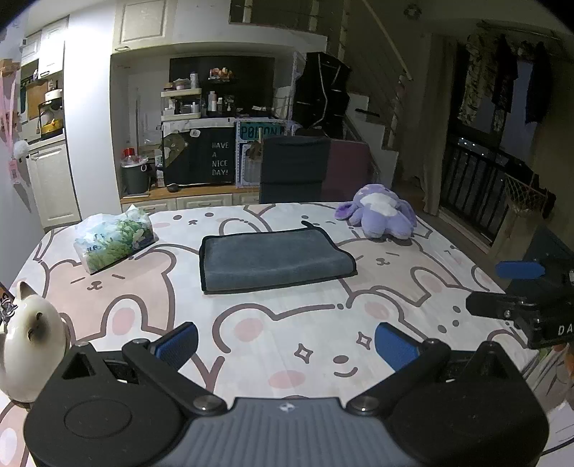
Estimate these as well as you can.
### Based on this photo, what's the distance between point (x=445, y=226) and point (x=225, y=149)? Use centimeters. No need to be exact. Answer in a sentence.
The distance separating point (x=445, y=226) and point (x=225, y=149) is roughly 242 centimeters.

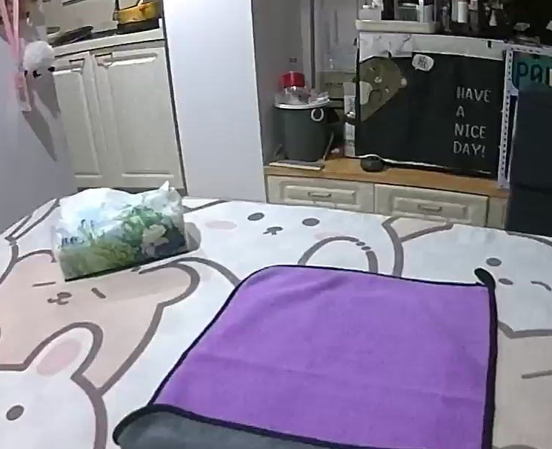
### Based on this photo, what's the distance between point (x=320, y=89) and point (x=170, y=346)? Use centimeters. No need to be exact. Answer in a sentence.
The distance separating point (x=320, y=89) and point (x=170, y=346) is roughly 230 centimeters.

